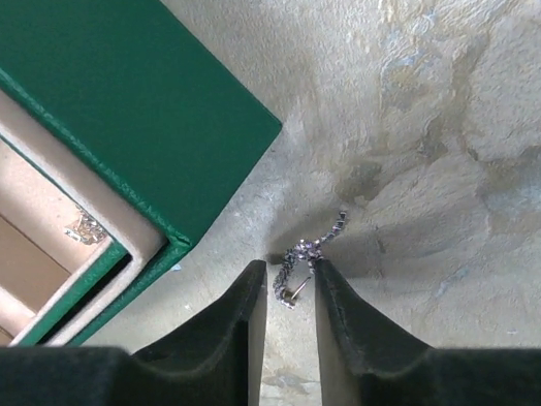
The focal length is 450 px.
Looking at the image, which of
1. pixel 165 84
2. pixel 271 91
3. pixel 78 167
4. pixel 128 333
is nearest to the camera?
pixel 78 167

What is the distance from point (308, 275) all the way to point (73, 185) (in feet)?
0.309

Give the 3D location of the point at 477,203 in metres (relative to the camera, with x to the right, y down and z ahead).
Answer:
(0.057, 0.000, 0.121)

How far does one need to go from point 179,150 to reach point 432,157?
6.7cm

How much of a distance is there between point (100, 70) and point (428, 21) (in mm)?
73

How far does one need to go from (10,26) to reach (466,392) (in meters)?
0.089

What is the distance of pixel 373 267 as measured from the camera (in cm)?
14.3

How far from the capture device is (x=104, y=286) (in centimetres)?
9.9

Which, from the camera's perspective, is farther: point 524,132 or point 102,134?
point 524,132

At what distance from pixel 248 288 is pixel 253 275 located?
0.042 feet

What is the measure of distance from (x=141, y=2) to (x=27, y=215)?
0.061 metres

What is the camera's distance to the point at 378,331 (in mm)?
85

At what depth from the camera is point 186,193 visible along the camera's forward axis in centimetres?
8.7

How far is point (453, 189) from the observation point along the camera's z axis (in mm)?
122

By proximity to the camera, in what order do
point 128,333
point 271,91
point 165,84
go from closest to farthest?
point 165,84
point 271,91
point 128,333

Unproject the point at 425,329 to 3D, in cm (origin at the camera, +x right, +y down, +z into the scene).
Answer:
(5.4, 4.3, 15.0)

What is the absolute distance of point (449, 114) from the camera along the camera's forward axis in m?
0.112

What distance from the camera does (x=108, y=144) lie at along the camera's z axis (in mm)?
81

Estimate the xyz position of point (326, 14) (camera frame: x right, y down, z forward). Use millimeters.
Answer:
(14, -45, 109)

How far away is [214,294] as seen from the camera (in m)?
0.173

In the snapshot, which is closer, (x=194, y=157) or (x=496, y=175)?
(x=194, y=157)

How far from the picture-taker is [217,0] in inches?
4.56

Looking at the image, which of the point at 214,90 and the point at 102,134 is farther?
the point at 214,90
